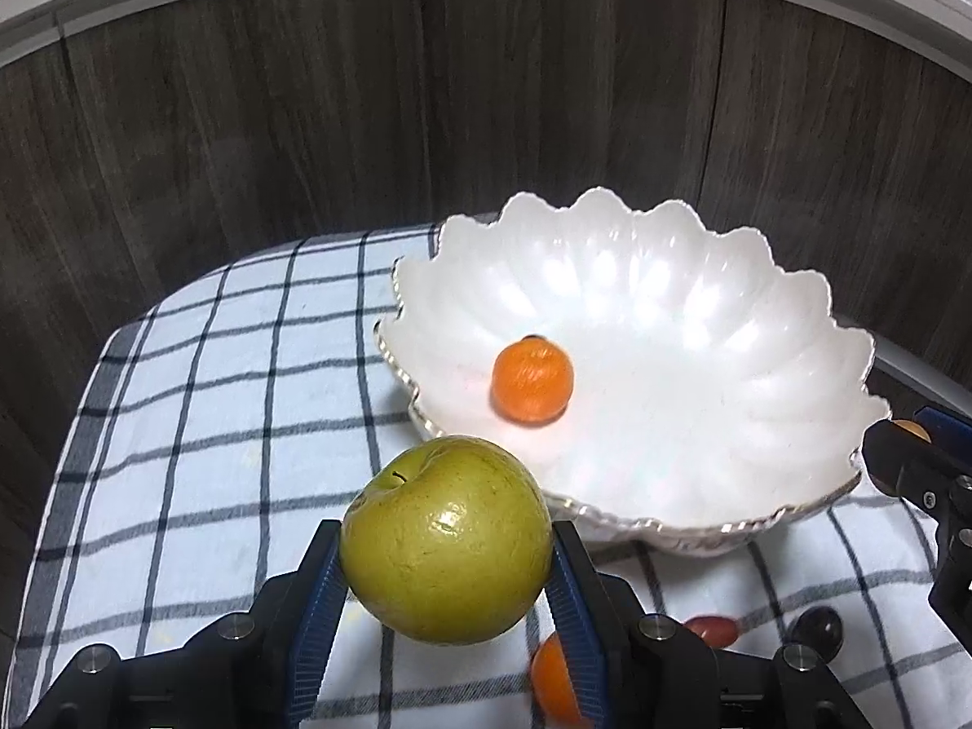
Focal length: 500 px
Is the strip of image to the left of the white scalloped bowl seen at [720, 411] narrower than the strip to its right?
No

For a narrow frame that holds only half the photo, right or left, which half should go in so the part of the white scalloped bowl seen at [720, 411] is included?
Right

